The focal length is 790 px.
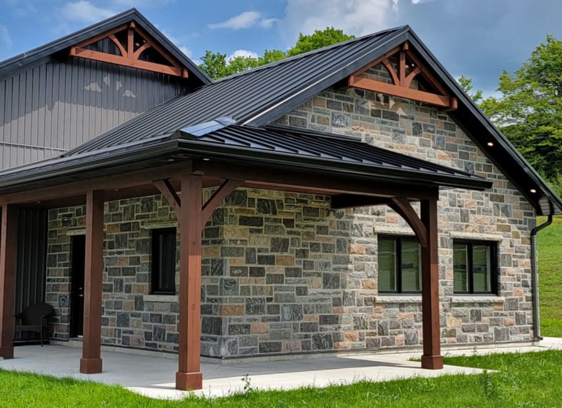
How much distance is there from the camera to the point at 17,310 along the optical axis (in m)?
15.2

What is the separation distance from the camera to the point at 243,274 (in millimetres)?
11945

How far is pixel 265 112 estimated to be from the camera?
11.6 metres

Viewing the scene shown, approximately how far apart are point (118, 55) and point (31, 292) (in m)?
5.28

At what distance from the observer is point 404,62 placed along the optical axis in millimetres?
14109

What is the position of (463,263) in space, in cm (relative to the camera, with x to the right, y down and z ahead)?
(355, 115, 1535)

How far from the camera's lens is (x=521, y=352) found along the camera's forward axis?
14516 millimetres

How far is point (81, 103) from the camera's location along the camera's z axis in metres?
16.1

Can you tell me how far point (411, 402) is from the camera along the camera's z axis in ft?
26.7

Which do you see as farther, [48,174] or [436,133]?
[436,133]

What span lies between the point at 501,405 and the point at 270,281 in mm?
5021

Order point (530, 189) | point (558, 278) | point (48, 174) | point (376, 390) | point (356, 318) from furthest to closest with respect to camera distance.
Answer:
point (558, 278) → point (530, 189) → point (356, 318) → point (48, 174) → point (376, 390)

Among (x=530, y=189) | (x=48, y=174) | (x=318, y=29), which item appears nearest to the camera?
(x=48, y=174)

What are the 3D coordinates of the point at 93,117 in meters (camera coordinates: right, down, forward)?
(-3.85, -1.78, 16.20)

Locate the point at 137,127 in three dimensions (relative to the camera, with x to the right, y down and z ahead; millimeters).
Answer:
(-2603, -1389, 14281)

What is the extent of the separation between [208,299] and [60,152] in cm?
554

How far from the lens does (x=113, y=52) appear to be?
55.0 feet

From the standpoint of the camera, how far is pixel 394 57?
14344 millimetres

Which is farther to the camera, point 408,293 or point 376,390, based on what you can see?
point 408,293

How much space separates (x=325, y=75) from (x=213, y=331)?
14.4 ft

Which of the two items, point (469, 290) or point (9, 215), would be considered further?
point (469, 290)

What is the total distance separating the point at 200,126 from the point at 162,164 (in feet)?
2.09

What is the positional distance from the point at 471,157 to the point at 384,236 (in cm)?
277
